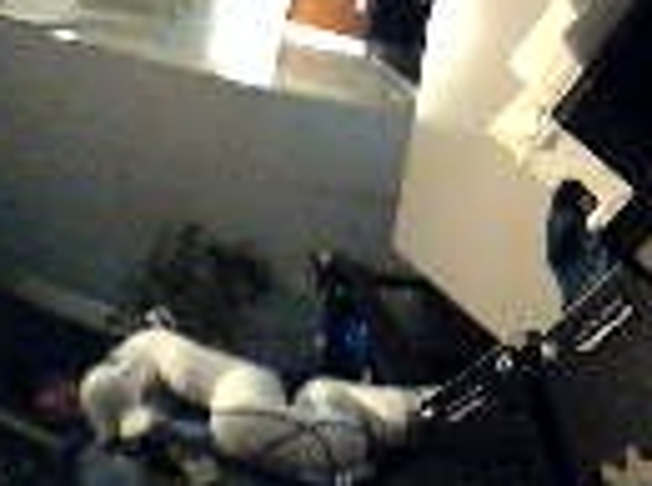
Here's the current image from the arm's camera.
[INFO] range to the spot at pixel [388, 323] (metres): 1.071
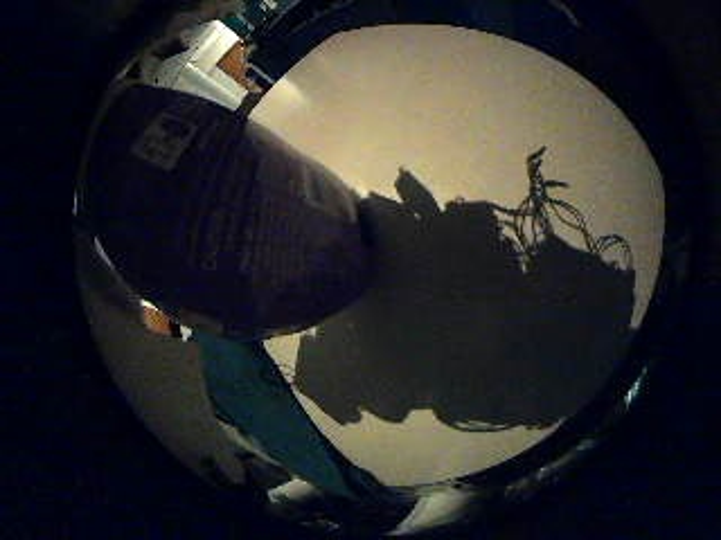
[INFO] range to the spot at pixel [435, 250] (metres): 0.101
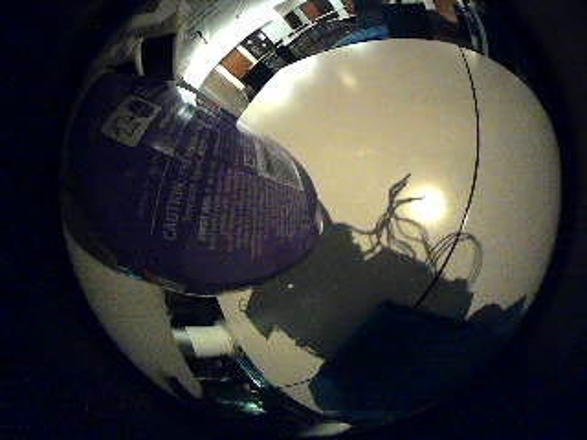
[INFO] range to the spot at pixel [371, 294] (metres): 0.101
